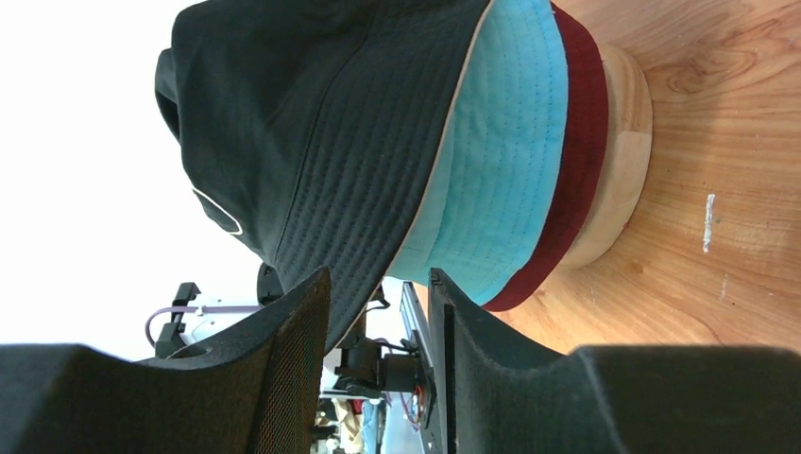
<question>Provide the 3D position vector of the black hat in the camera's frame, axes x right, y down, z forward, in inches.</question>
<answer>(-1.5, -2.3, 6.7)</answer>
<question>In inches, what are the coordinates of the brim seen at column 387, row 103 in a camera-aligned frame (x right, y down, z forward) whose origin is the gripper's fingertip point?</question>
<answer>(0.1, -2.6, 0.3)</answer>
